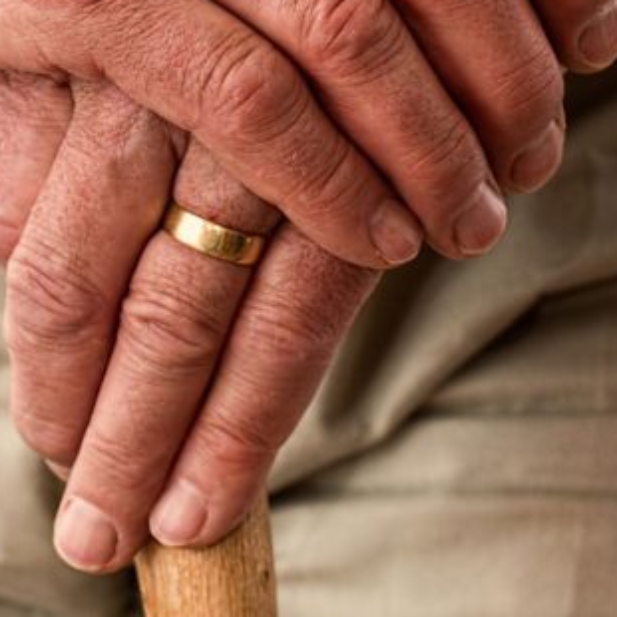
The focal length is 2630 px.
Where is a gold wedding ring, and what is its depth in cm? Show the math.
Pixel: (213, 237)
Edges: (164, 217), (261, 255)
Size in pixels = √((261 - 164)² + (255 - 217)²) = 104 px
True size ≈ 2.2 cm
Depth = focal length × true size / size in pixels = 2630 × 2.2 / 104 = 55.6 cm
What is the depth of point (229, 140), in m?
0.53
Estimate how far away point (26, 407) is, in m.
0.58
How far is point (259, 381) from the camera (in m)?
0.56
